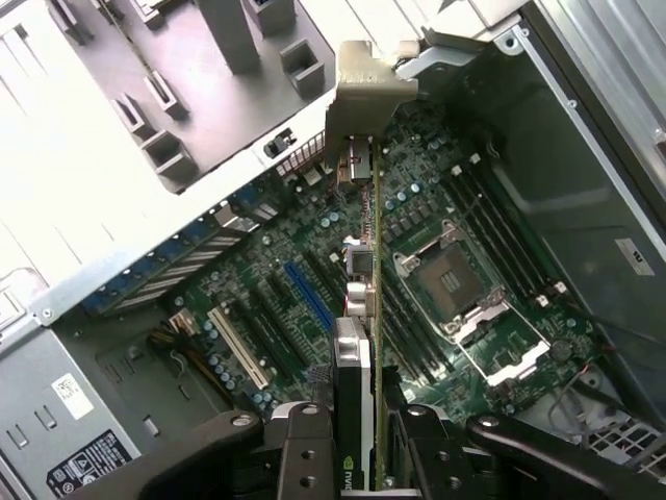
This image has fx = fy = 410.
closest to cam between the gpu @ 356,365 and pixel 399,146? the gpu @ 356,365
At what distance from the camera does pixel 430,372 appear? 0.386m
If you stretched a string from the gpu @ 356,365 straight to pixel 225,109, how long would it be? 0.341m
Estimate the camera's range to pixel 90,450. 0.241m
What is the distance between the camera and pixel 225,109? 0.398m
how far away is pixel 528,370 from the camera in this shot 0.334m
